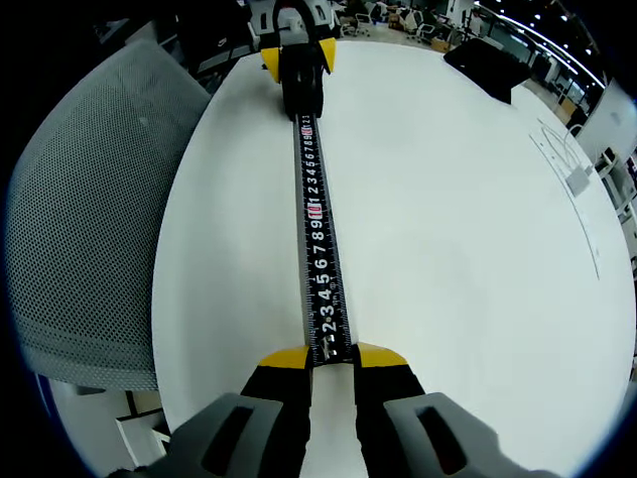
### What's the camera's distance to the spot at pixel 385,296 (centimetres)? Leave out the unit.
13.5

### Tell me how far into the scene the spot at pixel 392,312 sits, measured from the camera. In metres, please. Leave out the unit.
0.130

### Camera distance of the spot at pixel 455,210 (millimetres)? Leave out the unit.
159

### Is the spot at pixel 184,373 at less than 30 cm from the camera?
Yes

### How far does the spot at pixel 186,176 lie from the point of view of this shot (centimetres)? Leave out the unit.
20.1

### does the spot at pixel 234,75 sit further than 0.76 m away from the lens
No

